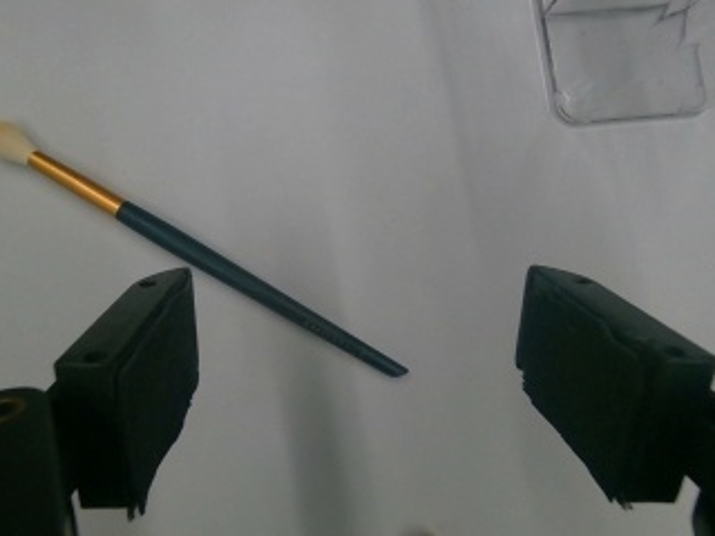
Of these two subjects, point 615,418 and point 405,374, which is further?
point 405,374

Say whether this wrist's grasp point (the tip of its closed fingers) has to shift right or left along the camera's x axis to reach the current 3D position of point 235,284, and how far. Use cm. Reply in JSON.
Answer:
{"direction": "left", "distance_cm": 4.0}

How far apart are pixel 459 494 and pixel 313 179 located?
11.7 centimetres

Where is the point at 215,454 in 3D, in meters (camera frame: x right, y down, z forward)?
(-0.046, 0.061, 0.155)

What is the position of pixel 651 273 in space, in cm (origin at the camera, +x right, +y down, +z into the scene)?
(10.5, 0.2, 18.3)

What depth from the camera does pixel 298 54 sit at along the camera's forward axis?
0.577 feet

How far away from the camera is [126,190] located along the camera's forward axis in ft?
0.530

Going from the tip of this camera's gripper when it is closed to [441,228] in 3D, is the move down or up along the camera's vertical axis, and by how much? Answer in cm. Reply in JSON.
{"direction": "up", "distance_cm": 2.0}

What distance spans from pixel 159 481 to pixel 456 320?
11.2 centimetres

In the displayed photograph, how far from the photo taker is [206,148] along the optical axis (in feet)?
0.548

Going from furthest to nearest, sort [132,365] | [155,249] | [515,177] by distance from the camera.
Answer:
[515,177]
[155,249]
[132,365]

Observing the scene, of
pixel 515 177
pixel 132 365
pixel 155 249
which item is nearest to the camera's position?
pixel 132 365

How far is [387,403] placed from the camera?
0.165 metres

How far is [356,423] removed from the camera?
0.162 meters

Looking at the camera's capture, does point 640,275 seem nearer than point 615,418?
No

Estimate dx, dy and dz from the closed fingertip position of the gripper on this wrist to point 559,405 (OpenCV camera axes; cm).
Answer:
(3.7, 1.8, -2.2)

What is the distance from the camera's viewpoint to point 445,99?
0.594 feet

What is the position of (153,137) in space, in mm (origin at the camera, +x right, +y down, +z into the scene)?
(-72, -46, 165)

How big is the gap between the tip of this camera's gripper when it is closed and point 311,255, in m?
0.058

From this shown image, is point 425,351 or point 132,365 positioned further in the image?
point 425,351

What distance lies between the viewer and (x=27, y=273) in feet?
0.504

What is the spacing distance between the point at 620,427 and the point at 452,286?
0.325 feet

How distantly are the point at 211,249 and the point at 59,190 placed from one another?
5.6 cm

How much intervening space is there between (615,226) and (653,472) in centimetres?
12.9

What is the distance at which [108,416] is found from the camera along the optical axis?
0.206 feet

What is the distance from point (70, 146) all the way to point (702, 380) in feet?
0.597

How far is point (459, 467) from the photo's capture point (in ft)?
0.542
